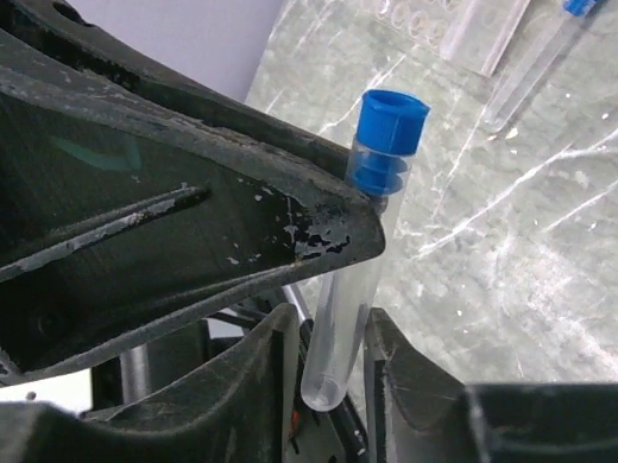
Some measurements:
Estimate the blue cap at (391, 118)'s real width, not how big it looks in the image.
Something like 0.012 meters.
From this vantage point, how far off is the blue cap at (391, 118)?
Depth: 0.096 meters.
